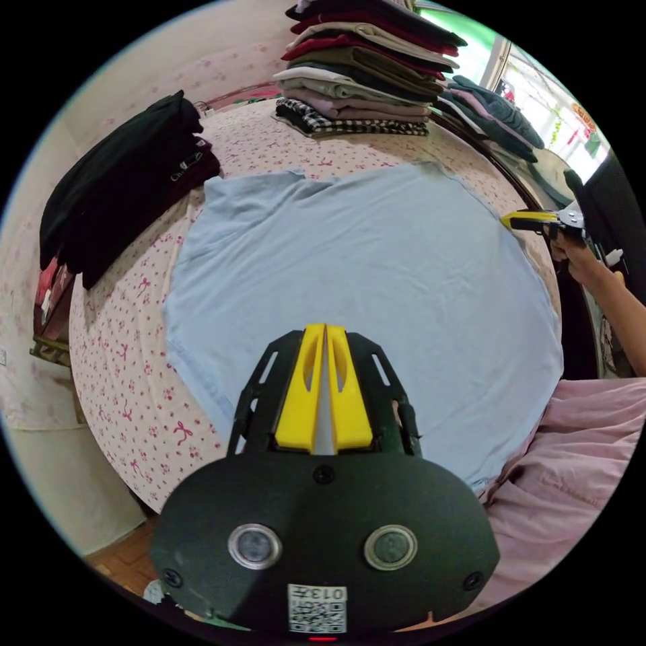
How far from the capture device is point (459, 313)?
0.18 m

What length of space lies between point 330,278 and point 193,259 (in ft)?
0.56

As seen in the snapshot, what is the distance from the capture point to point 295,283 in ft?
0.61

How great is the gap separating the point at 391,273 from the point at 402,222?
0.08m

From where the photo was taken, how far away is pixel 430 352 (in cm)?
17.0

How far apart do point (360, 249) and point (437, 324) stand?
0.11m

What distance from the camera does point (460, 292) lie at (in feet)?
0.61

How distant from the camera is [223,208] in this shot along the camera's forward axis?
20.5cm

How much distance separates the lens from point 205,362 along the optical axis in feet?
0.55

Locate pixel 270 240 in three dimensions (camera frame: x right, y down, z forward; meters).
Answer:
(-0.062, -0.101, 0.198)

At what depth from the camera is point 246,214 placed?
0.674ft

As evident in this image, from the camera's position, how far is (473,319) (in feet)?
0.58

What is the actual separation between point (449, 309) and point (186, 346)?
0.942ft

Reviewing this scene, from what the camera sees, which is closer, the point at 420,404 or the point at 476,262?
the point at 420,404

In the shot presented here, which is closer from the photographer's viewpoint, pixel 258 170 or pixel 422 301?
pixel 422 301

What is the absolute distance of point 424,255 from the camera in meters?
0.20

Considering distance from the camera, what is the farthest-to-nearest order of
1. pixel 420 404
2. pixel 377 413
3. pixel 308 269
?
pixel 308 269, pixel 420 404, pixel 377 413

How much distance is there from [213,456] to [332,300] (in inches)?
7.98

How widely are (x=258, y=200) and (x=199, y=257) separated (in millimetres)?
104

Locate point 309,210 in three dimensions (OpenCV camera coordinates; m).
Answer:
(-0.018, -0.146, 0.209)

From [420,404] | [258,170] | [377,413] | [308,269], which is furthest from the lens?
[258,170]

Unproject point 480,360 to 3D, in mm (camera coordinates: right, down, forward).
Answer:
(174, 35, 168)

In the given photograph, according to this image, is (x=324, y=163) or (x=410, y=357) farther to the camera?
(x=324, y=163)
